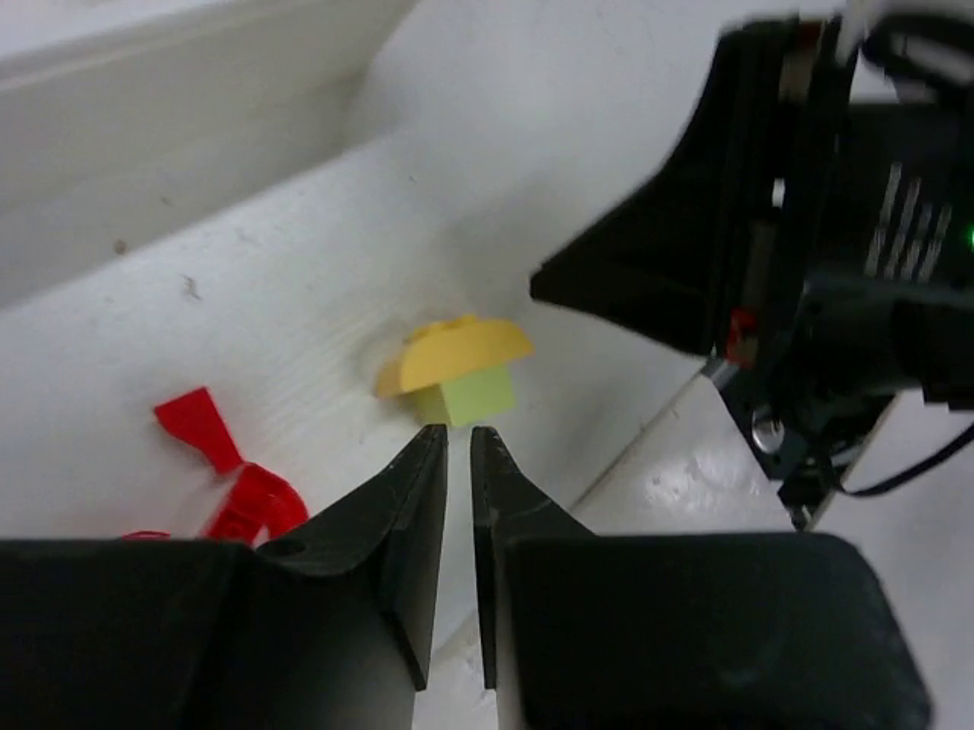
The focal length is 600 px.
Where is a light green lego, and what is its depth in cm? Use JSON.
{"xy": [481, 394], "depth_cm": 24.5}
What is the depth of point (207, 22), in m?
0.157
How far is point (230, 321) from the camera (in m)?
0.232
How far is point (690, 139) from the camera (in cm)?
18.2
